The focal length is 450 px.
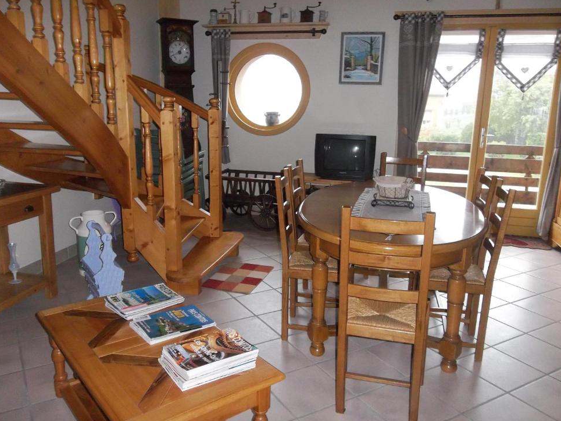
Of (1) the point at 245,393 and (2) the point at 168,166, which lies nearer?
(1) the point at 245,393

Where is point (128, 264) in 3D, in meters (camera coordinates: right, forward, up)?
(-1.25, 3.69, -0.44)

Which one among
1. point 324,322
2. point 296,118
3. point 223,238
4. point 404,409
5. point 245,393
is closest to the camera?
point 245,393

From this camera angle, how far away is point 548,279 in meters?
3.54

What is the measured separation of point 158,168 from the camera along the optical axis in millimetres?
4150

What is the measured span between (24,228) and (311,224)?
2348 millimetres

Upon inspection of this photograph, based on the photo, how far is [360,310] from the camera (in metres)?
1.99

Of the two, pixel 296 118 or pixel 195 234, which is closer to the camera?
pixel 195 234

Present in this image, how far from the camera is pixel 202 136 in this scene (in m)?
5.26

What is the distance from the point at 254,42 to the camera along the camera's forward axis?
501 cm

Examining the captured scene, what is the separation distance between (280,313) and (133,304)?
1.21m

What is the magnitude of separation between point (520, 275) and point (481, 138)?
168cm

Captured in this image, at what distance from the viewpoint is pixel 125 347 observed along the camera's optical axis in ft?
5.26

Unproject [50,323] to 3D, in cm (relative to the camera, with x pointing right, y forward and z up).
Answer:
(-90, 176, -44)

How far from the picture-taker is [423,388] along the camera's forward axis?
2.13 m

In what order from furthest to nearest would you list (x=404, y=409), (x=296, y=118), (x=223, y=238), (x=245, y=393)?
(x=296, y=118)
(x=223, y=238)
(x=404, y=409)
(x=245, y=393)

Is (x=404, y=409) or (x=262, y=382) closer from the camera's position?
(x=262, y=382)

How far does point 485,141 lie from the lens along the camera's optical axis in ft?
15.4

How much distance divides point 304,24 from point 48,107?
3211mm

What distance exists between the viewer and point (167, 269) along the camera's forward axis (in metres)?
3.07

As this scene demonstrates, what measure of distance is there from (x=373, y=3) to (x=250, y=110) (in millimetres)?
1913

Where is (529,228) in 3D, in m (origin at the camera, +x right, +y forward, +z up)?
(2.61, 4.74, -0.19)

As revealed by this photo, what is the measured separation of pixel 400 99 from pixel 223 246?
8.13 feet
